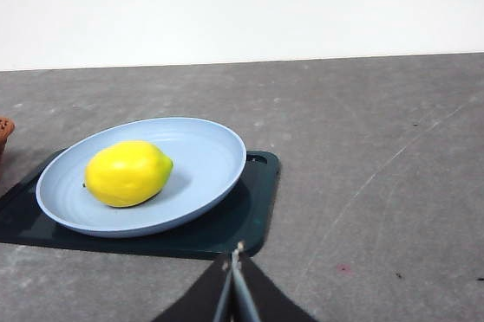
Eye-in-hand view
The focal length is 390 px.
Operator: If arms enter from the left and right edges of the photo and the nearer arm always does the grasp, should the left arm take the lemon?
Robot: yes
Operator: In normalised coordinates running from -1 at the right edge to +1 at the left edge, is the lemon's horizontal coordinate negative or positive?
Robot: positive
